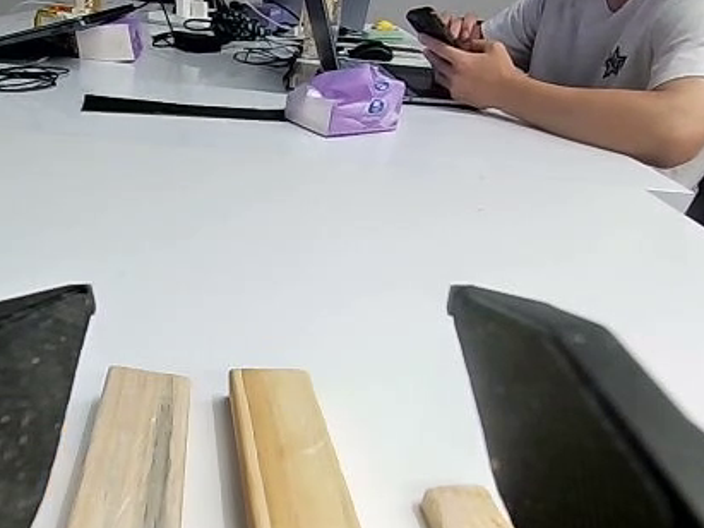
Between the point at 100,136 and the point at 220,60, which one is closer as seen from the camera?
the point at 100,136

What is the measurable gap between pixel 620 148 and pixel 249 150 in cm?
46.5

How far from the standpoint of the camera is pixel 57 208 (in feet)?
1.182

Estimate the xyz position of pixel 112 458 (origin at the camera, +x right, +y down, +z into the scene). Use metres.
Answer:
(-0.082, 0.067, 0.170)

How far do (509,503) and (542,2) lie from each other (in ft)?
3.661

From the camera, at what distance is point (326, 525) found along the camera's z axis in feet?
0.536

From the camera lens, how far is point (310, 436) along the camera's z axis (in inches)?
7.63

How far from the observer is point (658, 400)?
0.065m

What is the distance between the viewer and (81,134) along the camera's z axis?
50.4 cm

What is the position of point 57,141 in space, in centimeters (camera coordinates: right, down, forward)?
(-28.7, -12.0, 48.0)

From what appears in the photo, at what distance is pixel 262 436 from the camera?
0.622 ft

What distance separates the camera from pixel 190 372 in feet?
0.787

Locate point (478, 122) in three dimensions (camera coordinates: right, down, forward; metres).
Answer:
(0.175, -0.198, 0.758)

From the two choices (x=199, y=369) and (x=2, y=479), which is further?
(x=199, y=369)

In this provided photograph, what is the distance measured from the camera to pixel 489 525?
0.183m

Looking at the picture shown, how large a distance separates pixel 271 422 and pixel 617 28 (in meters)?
0.902

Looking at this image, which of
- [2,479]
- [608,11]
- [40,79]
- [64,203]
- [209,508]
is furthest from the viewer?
[608,11]

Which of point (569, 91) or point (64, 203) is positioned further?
point (569, 91)

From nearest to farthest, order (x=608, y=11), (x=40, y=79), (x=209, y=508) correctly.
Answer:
(x=209, y=508) < (x=40, y=79) < (x=608, y=11)

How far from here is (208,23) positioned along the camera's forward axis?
1.192 meters

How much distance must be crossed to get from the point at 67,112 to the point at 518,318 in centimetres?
62.0

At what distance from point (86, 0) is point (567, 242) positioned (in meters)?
1.092

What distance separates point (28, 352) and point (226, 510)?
133 millimetres
